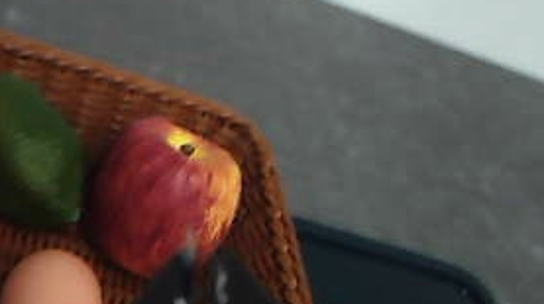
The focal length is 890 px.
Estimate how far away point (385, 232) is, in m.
0.595
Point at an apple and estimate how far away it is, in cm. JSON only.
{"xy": [167, 185], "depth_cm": 40.5}
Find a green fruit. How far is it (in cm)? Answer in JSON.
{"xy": [14, 153], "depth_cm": 40.4}
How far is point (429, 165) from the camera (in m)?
0.693
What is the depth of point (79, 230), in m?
0.446
